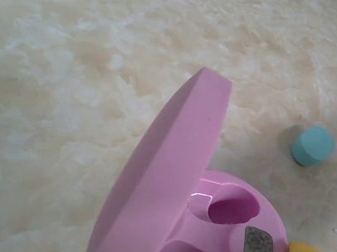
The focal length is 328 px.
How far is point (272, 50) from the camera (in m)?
0.496
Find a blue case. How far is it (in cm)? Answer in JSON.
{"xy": [311, 145], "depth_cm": 38.6}
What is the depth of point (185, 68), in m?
0.394
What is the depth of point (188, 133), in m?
0.064
